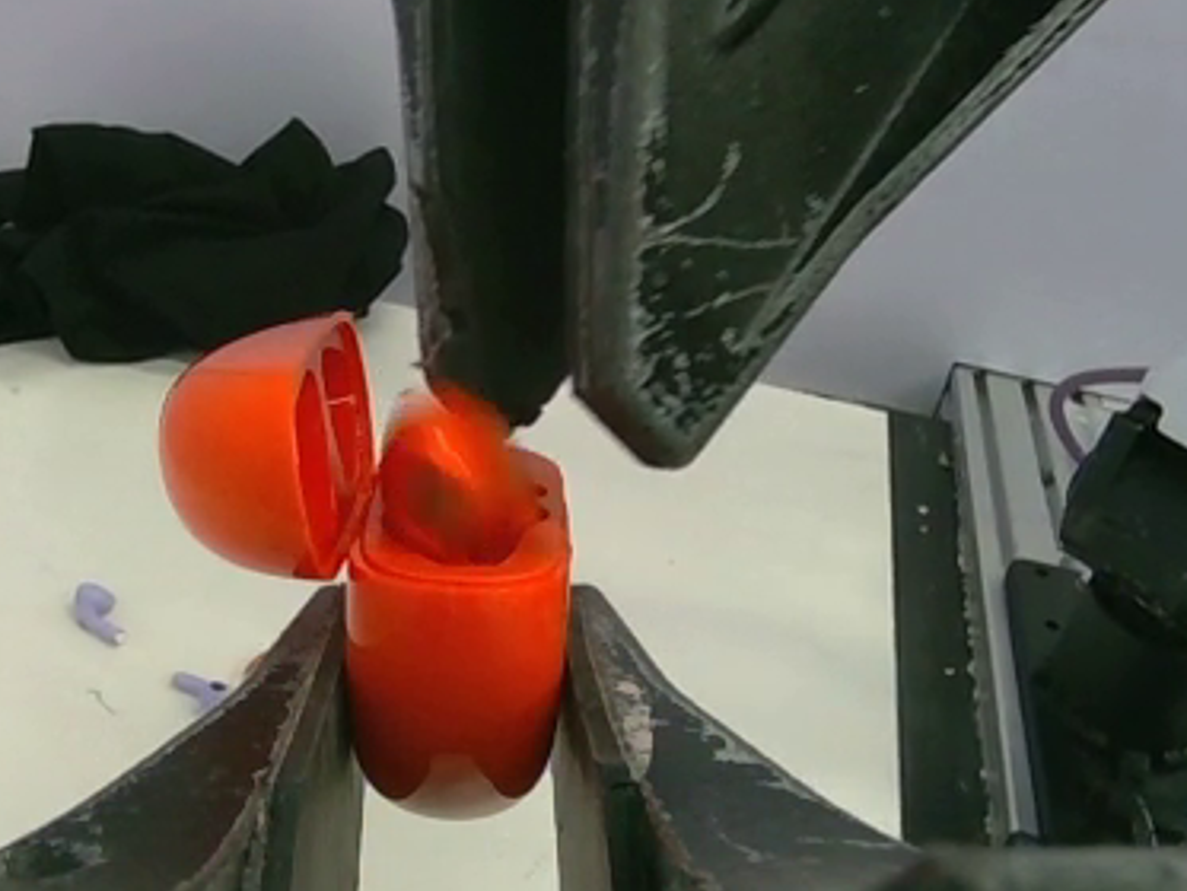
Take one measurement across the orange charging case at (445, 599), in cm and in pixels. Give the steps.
Actual size ≈ 4.6 cm
Endpoints: (256, 336), (549, 744)
Apparent size = √((549 - 256)² + (744 - 336)²) = 502 px
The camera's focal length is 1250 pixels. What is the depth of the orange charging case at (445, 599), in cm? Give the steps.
Depth = focal length · actual size / apparent size = 1250 · 4.6 / 502 = 11.5 cm
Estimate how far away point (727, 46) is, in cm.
10.2
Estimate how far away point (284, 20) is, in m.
0.768
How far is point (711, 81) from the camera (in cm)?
10.2
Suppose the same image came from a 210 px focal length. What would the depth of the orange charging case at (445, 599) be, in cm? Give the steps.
Depth = focal length · actual size / apparent size = 210 · 4.6 / 502 = 1.9 cm
